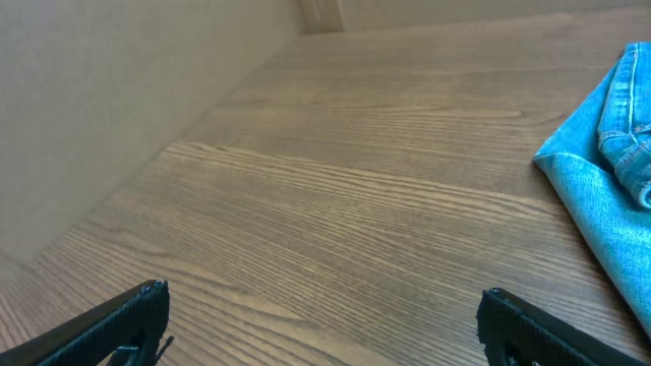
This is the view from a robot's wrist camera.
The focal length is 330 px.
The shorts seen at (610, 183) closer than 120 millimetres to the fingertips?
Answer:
No.
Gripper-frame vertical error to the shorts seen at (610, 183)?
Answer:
Down: 27 millimetres.
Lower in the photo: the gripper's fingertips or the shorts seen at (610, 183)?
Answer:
The gripper's fingertips.
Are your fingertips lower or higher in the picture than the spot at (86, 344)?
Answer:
Higher.
